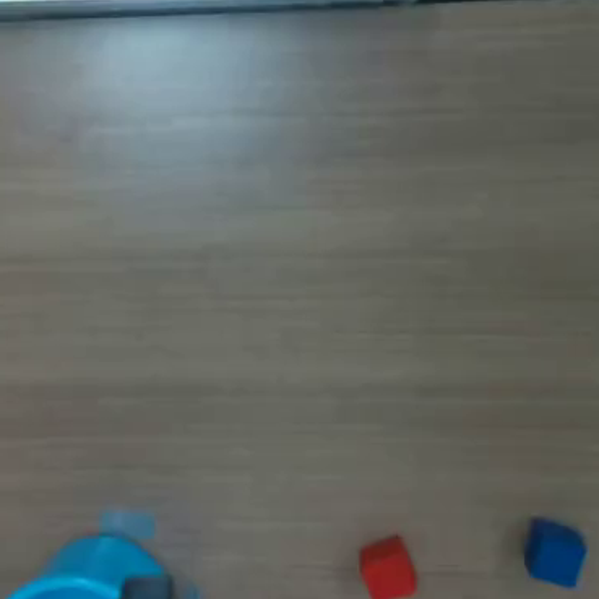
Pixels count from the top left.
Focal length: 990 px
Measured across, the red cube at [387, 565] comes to 3 centimeters.
